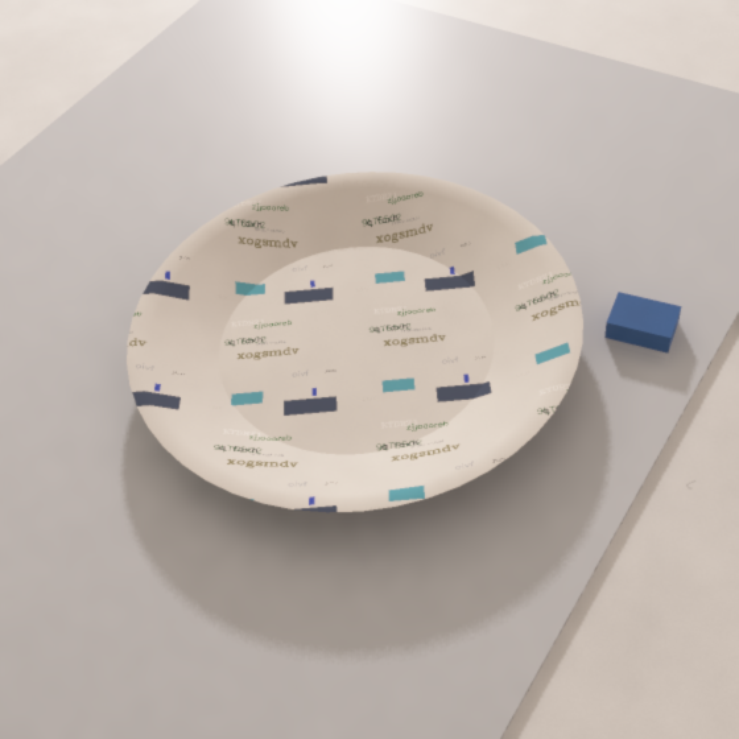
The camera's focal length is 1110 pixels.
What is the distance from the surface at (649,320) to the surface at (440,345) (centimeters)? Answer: 8
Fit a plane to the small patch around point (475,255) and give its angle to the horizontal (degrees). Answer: 24
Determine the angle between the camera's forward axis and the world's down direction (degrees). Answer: 41
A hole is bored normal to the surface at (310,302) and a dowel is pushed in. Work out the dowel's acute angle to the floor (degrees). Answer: 90
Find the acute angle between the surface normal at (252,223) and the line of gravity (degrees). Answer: 25
